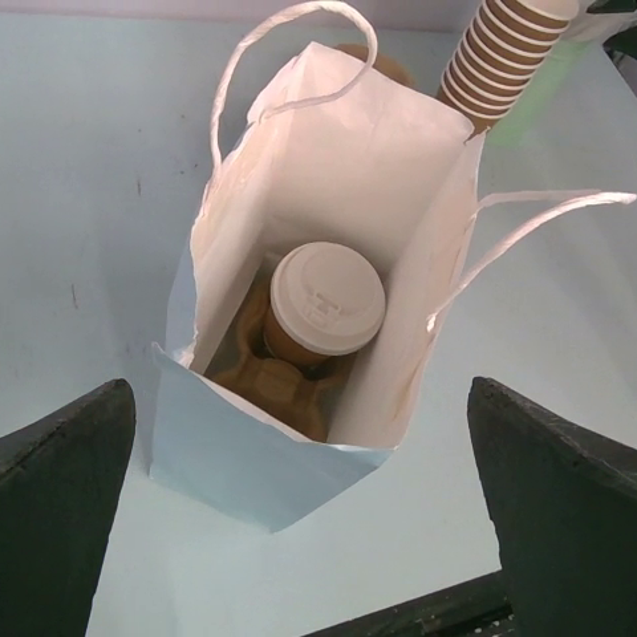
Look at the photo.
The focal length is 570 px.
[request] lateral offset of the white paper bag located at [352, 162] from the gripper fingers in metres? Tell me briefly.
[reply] My estimate is 0.034 m right.
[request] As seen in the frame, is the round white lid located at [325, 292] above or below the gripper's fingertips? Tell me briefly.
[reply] In the frame, the round white lid located at [325, 292] is above the gripper's fingertips.
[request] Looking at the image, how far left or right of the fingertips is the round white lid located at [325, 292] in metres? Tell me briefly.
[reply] Something like 0.016 m right.
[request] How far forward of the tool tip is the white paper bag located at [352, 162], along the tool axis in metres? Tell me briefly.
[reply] Roughly 0.251 m ahead of the tips.
